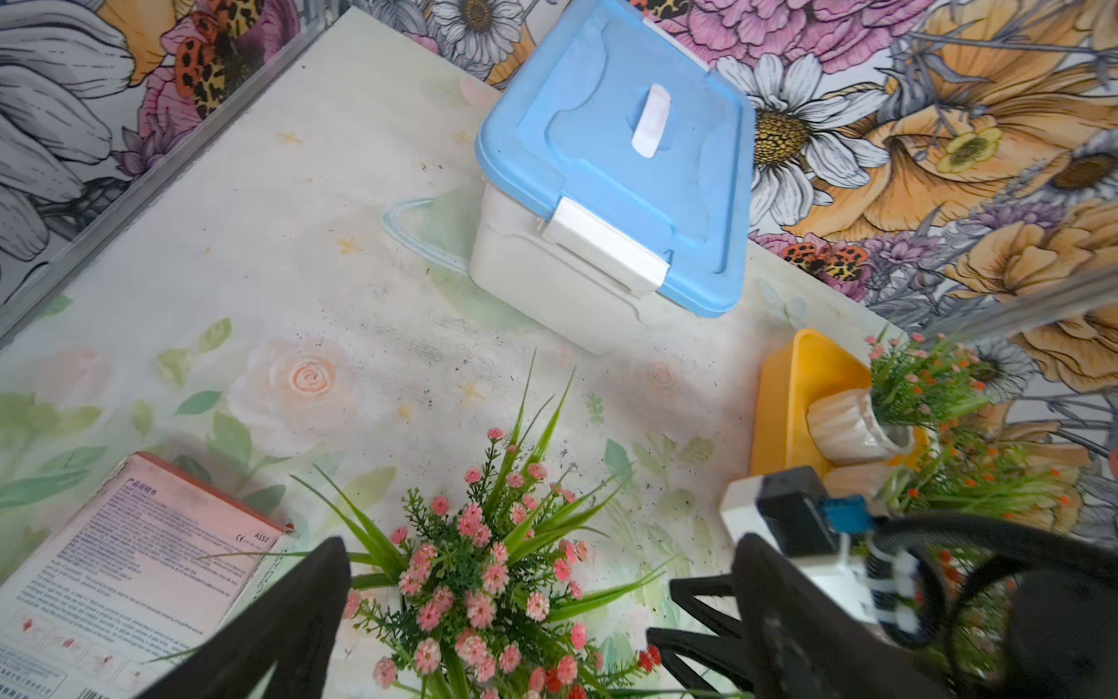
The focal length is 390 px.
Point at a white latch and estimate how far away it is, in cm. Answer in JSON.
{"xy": [604, 244], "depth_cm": 28.3}
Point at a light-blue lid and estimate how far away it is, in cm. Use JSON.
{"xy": [611, 175], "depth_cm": 31.4}
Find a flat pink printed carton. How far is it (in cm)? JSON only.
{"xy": [133, 562], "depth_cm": 22.5}
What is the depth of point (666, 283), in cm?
29.7
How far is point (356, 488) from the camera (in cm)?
31.6
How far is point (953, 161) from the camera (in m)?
0.55
